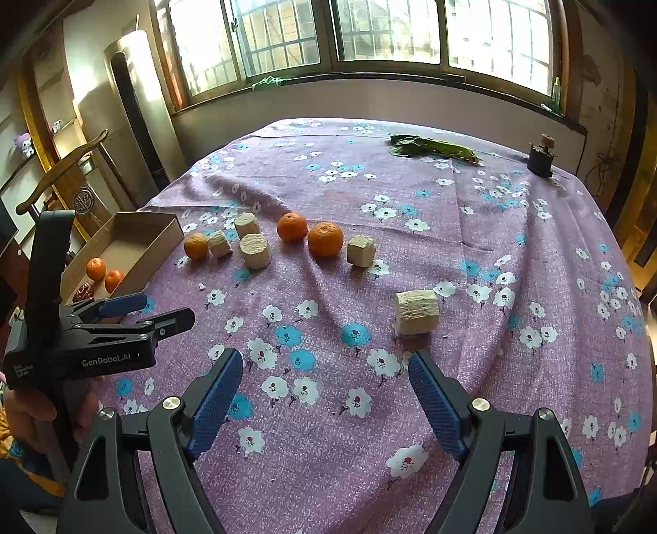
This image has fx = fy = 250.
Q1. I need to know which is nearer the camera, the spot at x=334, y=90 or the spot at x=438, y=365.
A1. spot at x=438, y=365

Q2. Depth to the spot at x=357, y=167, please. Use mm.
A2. 390

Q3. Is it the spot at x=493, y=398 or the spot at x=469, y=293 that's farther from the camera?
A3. spot at x=469, y=293

